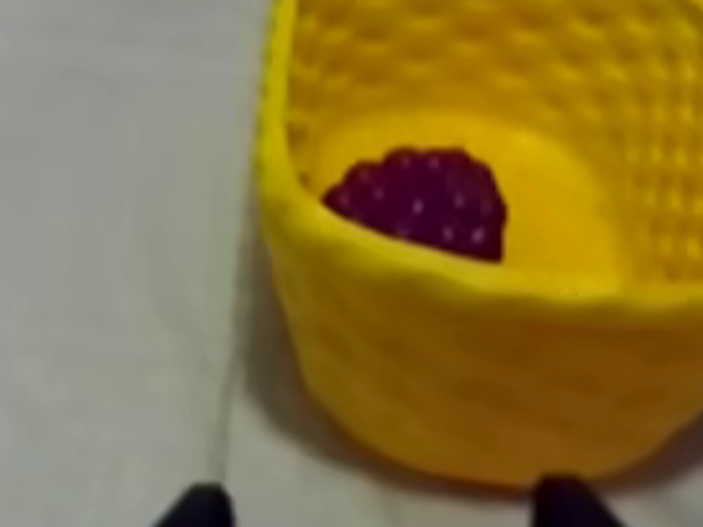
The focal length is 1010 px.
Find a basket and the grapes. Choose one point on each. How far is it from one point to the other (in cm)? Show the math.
Basket: pixel (512, 375), depth ≈ 27.2 cm
Grapes: pixel (421, 201), depth ≈ 35.1 cm
Offset in the image plane ≈ 5.9 cm
Depth offset = 35.1 - 27.2 = 7.9 cm
Distance = sqrt(offset in the image plane^2 + depth offset^2) = sqrt(5.9^2 + 7.9^2) = 9.9 cm
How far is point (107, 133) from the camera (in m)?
0.407
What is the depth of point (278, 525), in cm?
30.0
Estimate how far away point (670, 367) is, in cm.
27.7
